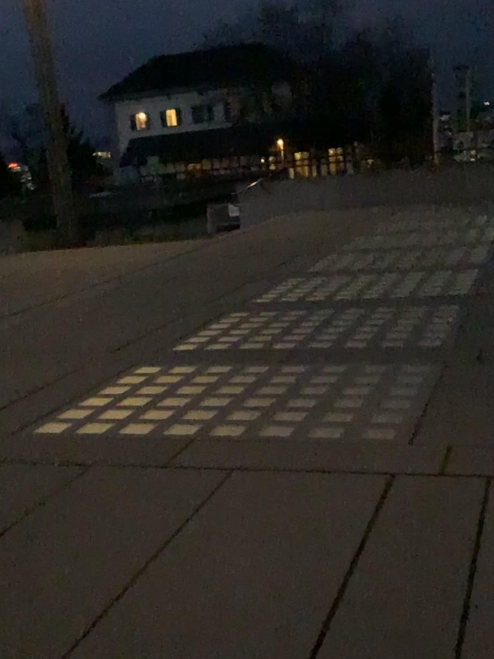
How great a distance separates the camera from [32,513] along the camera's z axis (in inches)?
151

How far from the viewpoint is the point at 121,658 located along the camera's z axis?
263 centimetres

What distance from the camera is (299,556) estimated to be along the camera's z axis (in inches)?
127

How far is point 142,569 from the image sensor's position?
3224 millimetres

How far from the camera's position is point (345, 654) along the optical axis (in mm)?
2533

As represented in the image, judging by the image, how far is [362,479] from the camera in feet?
12.8

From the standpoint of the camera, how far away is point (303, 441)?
4.48 metres

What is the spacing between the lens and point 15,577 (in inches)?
127

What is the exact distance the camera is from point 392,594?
286cm
